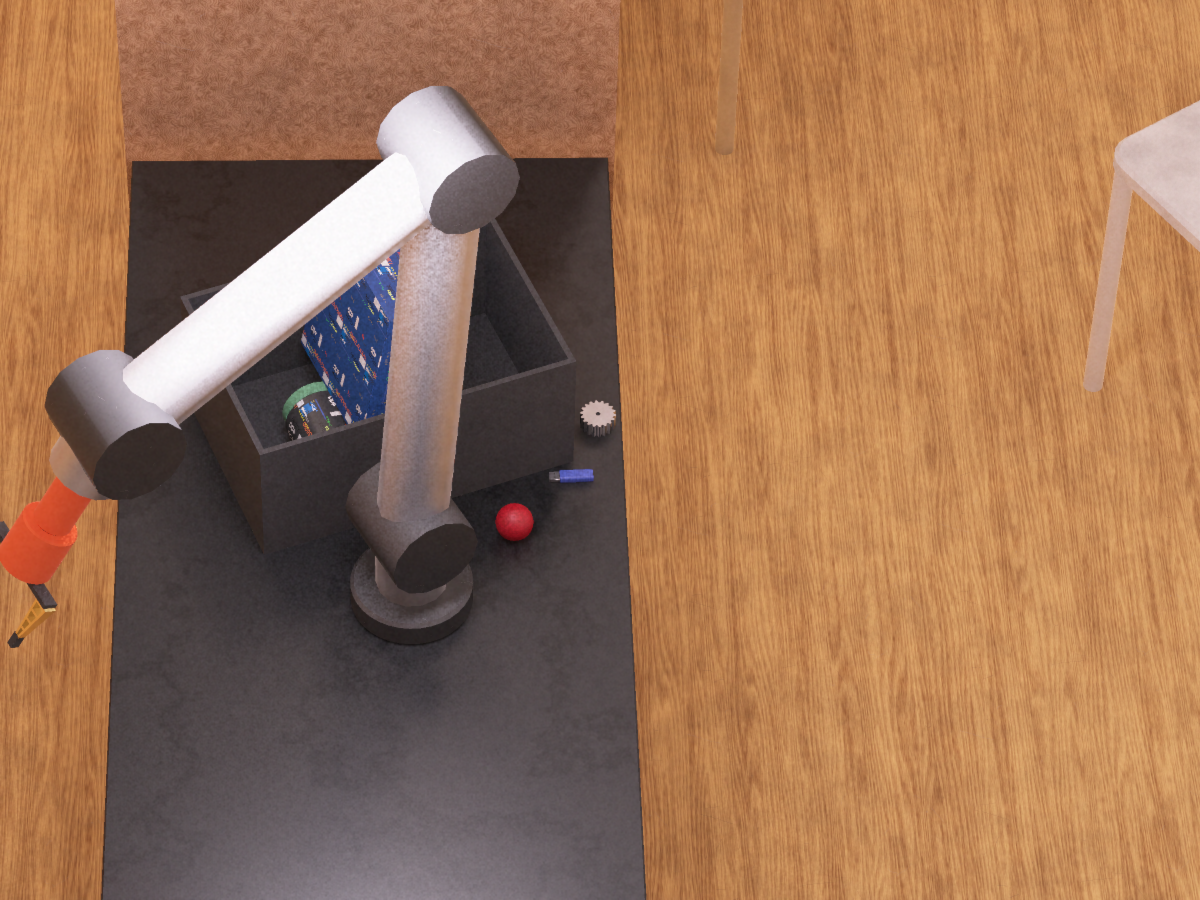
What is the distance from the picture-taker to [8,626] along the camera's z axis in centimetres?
640.7

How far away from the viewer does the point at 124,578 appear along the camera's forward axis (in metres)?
5.362

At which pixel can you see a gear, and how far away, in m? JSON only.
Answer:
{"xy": [597, 419], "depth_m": 5.516}

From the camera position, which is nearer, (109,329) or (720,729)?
(720,729)

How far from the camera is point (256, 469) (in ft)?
17.391

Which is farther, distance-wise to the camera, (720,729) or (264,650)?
(720,729)

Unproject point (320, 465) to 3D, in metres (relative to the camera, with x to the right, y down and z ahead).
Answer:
(-0.312, 0.017, 5.318)

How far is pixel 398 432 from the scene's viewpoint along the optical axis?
5.108m

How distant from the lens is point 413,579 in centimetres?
522.9

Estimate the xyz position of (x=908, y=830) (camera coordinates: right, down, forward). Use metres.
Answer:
(0.403, 0.497, 6.216)

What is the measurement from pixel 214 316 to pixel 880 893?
1.690 m

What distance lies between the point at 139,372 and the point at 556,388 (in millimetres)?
718

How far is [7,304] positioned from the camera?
22.313ft

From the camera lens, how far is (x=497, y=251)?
217.30 inches

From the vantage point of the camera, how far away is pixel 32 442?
6627 mm

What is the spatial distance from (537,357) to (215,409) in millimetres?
377

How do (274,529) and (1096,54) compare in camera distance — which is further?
(1096,54)

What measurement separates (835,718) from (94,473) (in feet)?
5.892
